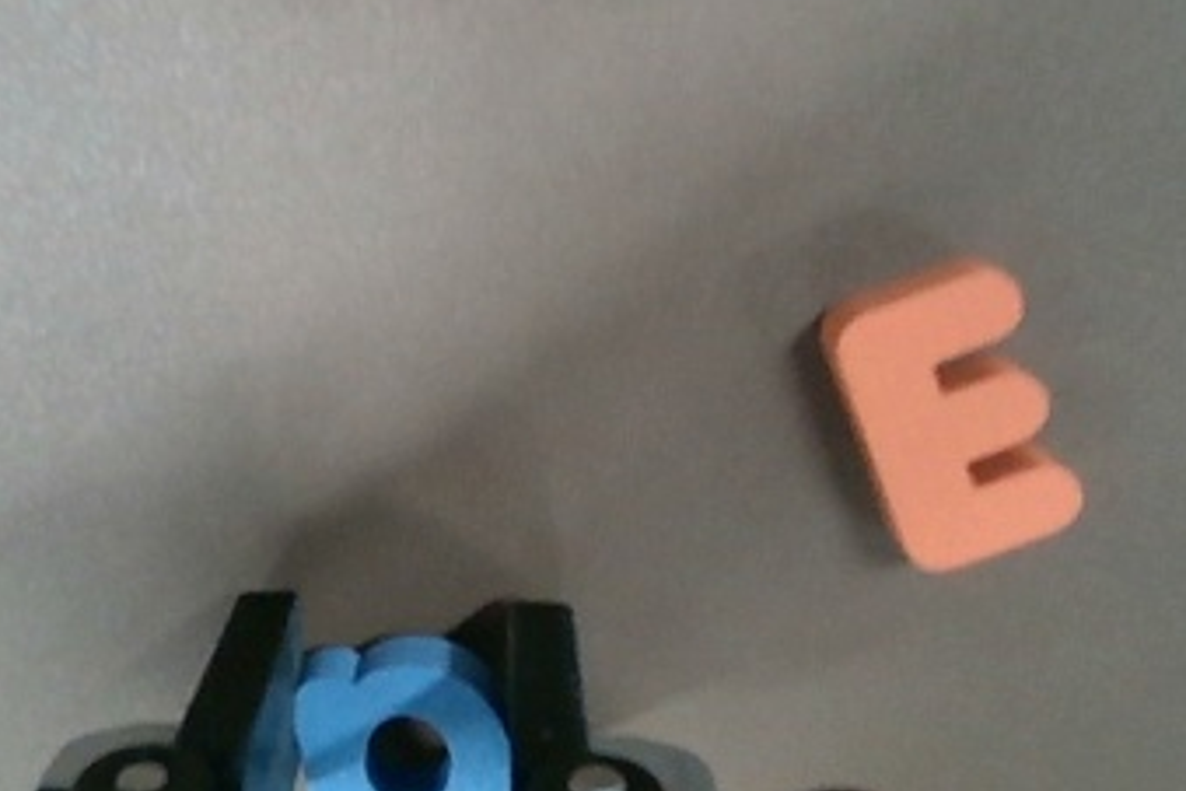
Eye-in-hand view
How much jaw opening does the orange letter require, in inches? Use a full sentence.

The orange letter is roughly 0.8 inches across.

For this image, determine the depth of the orange letter. [inches] Use a full sentence.

The orange letter sits 5.8 inches from the camera.

What does the orange letter measure lengthwise, in inches? Use a full sentence.

Measured end to end, the orange letter is approximately 1.3 inches.

